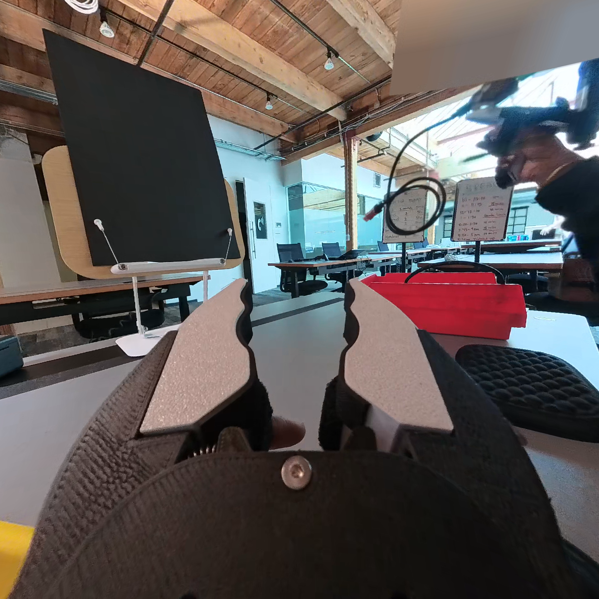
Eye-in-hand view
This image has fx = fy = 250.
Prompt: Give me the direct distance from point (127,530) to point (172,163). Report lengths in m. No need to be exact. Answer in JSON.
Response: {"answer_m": 0.66}

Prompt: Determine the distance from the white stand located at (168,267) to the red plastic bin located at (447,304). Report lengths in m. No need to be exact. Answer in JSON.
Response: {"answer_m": 0.54}

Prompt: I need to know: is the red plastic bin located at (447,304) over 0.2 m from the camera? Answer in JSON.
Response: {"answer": true}

